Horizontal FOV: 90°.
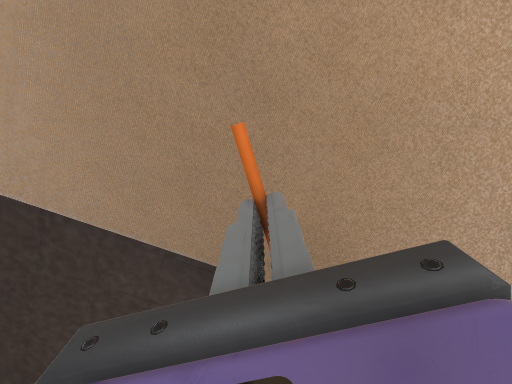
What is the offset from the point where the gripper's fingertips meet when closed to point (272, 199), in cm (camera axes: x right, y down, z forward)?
(0.4, -0.9, -1.9)

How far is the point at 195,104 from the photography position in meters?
0.315

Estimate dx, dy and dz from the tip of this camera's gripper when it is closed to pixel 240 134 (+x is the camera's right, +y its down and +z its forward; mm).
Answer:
(-16, -49, -25)

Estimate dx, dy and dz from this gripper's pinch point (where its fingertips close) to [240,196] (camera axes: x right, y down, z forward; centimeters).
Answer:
(-2.7, -0.8, 16.6)

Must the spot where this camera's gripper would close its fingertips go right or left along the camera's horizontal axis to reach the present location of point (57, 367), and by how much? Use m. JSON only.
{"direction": "left", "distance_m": 0.057}

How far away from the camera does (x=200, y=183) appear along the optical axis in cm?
34.6

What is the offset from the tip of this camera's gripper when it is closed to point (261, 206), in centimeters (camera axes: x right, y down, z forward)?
(-0.3, -0.4, -1.1)

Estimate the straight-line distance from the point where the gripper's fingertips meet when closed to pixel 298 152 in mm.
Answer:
167

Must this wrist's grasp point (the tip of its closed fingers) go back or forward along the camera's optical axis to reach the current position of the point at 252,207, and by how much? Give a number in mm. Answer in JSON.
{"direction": "back", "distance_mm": 20}

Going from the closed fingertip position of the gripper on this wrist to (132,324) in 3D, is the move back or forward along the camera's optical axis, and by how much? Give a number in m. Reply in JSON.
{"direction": "back", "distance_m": 0.112}

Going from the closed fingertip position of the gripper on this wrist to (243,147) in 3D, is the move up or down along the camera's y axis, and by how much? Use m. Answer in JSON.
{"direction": "up", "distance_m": 0.042}

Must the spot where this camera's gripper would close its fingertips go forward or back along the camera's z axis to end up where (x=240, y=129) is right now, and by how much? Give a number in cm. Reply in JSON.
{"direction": "back", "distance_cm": 2.6}

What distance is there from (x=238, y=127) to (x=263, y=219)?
6.4 centimetres

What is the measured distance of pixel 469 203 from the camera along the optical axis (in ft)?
1.146

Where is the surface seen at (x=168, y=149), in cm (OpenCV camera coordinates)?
(-11.3, -5.5, 33.3)

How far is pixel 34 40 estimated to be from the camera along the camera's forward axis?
0.971 ft

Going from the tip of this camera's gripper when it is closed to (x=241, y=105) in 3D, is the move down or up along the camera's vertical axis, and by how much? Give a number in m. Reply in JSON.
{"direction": "up", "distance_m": 0.119}

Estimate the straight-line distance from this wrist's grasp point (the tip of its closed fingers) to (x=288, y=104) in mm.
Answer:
179
